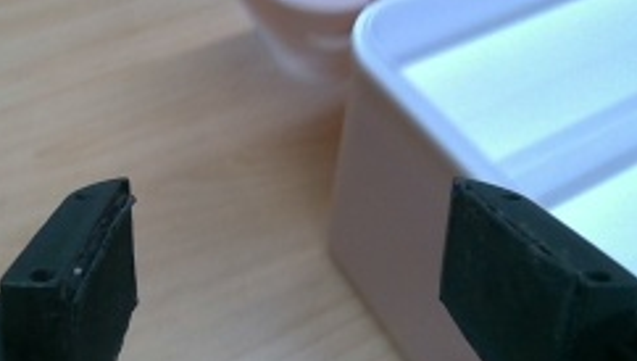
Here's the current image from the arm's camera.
Based on this photo, what's the distance between the box wall near column 388, row 214 and the surface at column 335, row 285 in inches?

2.7 inches

Which sits closer to the camera, the surface at column 335, row 285 or the surface at column 451, row 346, in this frame?

The surface at column 451, row 346

Work out whether the box wall near column 388, row 214 or the surface at column 40, row 359 is the more distant one.

The box wall near column 388, row 214

